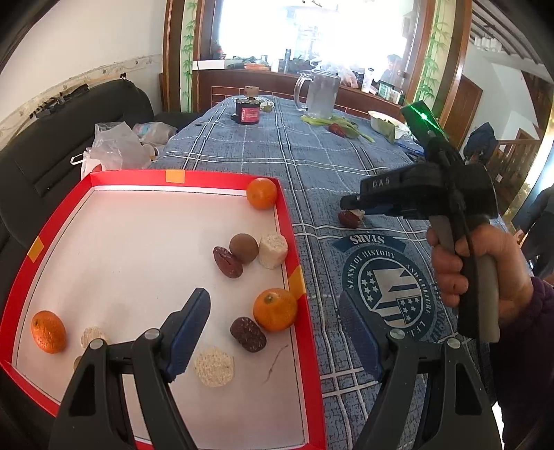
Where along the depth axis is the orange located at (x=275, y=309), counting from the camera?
About 0.132 m
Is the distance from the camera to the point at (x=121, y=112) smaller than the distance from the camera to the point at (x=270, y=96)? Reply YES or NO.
NO
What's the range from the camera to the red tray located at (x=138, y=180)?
About 0.220 m
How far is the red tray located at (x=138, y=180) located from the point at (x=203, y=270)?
About 0.154 m
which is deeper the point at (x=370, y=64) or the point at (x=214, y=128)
The point at (x=370, y=64)
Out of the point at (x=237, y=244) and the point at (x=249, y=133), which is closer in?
The point at (x=237, y=244)
